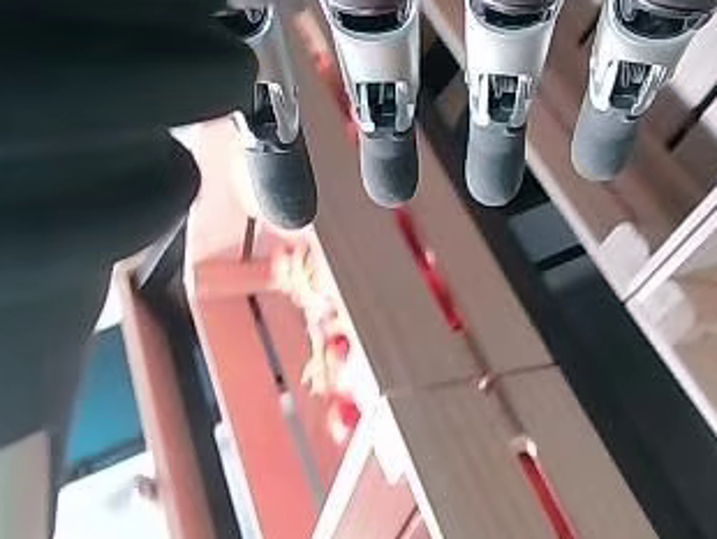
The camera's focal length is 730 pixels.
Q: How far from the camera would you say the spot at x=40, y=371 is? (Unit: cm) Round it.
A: Approximately 7 cm
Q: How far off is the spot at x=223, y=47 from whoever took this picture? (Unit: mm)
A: Approximately 71 mm
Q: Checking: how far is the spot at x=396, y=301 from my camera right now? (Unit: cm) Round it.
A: Approximately 52 cm
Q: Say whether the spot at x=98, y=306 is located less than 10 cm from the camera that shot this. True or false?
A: True
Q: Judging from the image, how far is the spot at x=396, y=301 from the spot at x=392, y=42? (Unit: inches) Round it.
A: Approximately 14 in
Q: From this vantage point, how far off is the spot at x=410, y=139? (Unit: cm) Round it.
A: Approximately 19 cm
